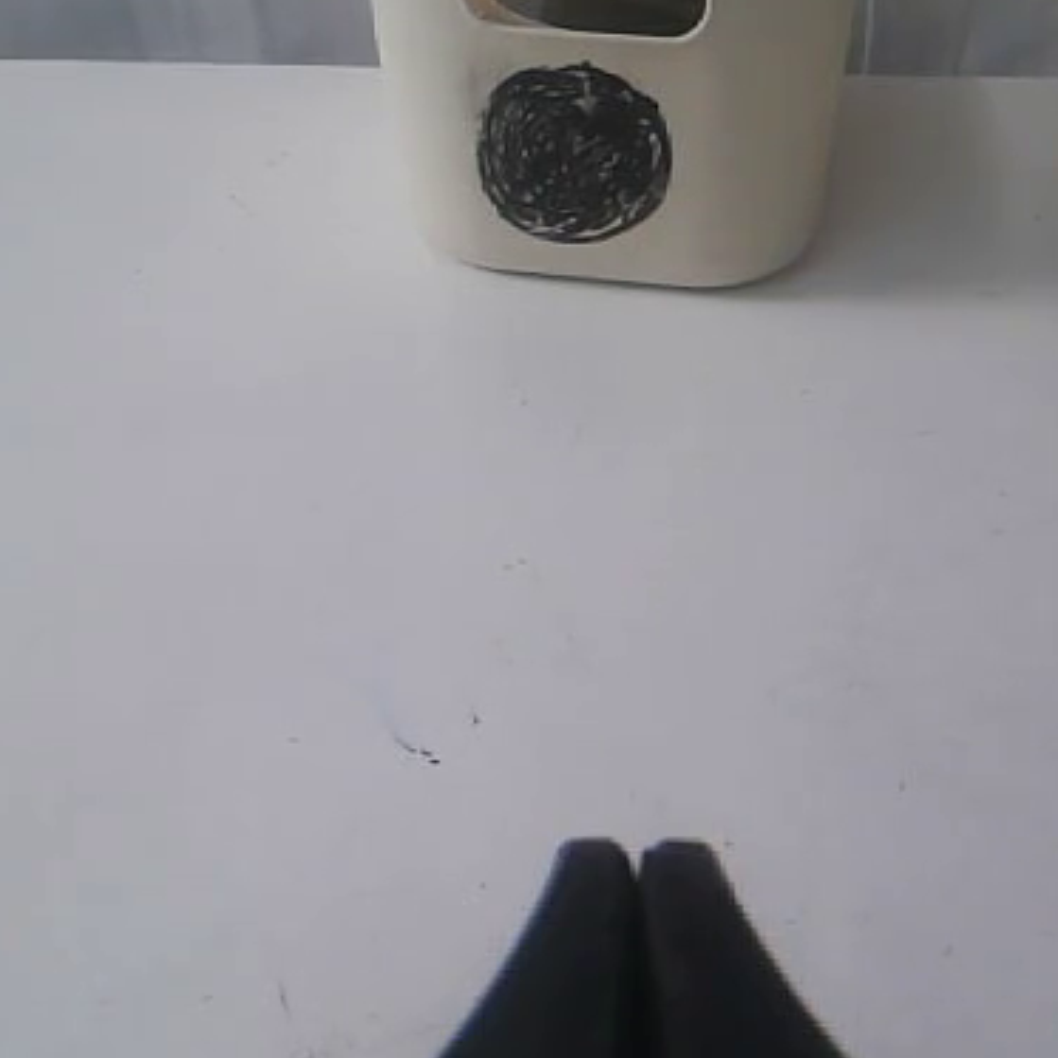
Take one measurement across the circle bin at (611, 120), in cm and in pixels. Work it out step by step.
Physical size ≈ 14.8 cm
Opposite edges: (398, 119), (832, 119)
Size in pixels = 832 - 398 = 434 px
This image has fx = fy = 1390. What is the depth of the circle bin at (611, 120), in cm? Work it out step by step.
Depth = focal length * physical size / size in pixels = 1390 * 14.8 / 434 = 47.4 cm
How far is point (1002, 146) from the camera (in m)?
0.615
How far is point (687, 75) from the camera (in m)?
0.442
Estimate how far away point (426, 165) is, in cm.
48.1
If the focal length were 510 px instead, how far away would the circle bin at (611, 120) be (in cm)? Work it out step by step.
Depth = focal length * physical size / size in pixels = 510 * 14.8 / 434 = 17.4 cm
